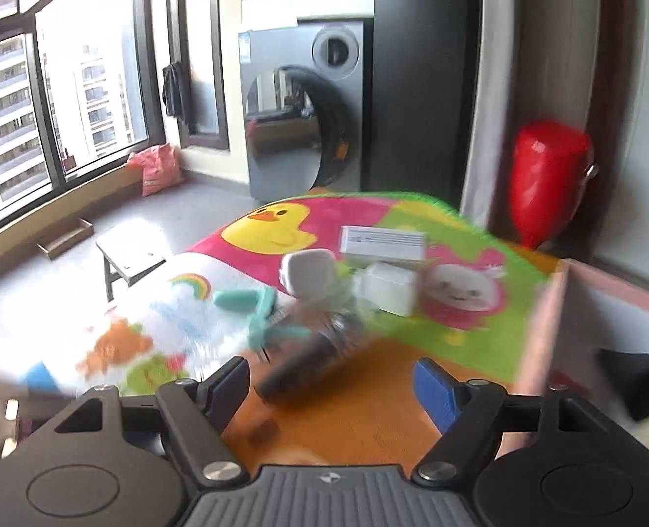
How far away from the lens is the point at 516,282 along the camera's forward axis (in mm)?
337

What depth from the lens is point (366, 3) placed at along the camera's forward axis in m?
0.992

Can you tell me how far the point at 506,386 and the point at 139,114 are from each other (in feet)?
7.513

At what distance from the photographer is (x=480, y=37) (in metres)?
0.849

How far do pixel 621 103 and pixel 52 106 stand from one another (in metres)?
2.758

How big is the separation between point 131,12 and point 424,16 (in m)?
1.751

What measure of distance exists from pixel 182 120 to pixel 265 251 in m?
1.767

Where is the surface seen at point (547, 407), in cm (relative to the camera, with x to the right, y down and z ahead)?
(5.3, 3.4, 7.1)

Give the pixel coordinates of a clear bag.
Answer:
(311, 353)

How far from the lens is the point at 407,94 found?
107.8 cm

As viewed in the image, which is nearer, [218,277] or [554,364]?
[554,364]

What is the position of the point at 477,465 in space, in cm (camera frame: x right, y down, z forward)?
(3.0, 3.9, 5.9)

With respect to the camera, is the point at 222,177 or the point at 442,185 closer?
the point at 442,185

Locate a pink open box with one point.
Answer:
[566,299]

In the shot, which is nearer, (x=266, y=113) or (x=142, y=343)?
(x=142, y=343)

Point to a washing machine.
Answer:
(306, 127)

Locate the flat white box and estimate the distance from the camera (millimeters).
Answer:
[382, 242], 292 millimeters

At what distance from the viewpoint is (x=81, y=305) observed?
3.694 ft

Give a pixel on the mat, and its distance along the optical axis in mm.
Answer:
(473, 338), 280 mm

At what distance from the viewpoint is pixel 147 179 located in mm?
1826

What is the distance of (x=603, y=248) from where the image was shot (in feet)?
4.181

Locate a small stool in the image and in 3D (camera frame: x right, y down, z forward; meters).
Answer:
(130, 255), at (-0.588, -0.030, 0.997)

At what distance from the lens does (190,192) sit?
6.123 ft
